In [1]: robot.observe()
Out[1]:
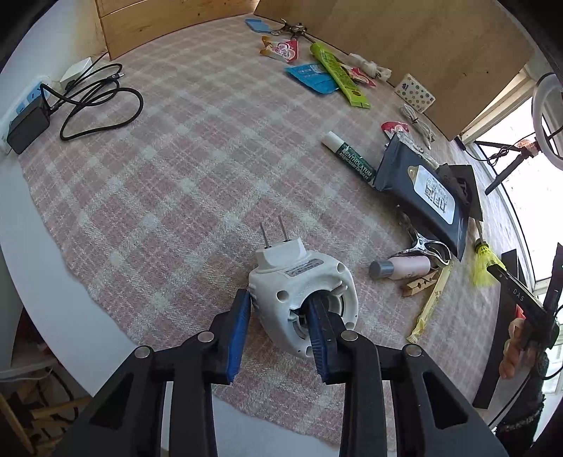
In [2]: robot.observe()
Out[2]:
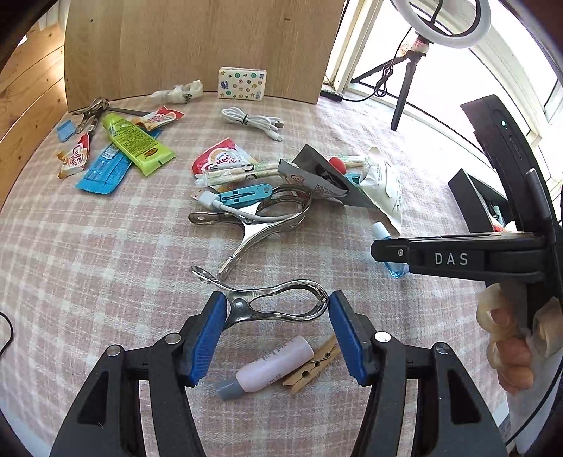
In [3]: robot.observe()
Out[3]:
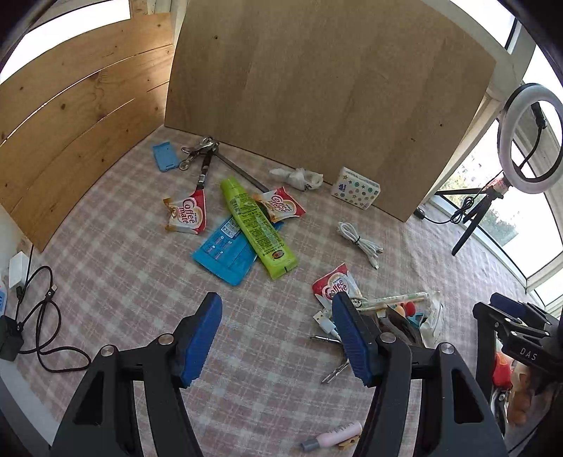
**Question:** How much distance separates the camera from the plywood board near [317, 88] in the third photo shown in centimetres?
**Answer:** 27.3

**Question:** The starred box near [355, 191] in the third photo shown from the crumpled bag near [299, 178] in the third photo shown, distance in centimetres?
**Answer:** 9.8

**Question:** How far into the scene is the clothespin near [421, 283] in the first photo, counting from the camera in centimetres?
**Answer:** 17.1

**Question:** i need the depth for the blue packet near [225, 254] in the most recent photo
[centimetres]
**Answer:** 25.7

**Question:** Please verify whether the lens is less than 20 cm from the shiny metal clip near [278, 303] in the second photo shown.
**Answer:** yes

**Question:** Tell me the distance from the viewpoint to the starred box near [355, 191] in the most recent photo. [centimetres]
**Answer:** 33.9

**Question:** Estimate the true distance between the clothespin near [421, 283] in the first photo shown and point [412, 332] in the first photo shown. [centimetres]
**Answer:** 4.7

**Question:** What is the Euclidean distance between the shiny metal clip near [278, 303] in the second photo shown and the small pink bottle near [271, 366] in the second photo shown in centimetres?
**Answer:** 5.0

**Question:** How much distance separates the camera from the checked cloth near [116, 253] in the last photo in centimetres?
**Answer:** 22.2

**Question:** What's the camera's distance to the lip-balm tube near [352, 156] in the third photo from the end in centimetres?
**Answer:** 18.7

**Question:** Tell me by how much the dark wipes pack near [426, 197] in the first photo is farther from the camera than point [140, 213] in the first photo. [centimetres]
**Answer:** 4.4

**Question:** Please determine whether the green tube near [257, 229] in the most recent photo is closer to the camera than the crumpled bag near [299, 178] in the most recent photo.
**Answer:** yes

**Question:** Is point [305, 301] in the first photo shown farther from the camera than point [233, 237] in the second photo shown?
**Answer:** no

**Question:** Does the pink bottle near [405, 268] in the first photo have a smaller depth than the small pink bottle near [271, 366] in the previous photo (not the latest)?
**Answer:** no

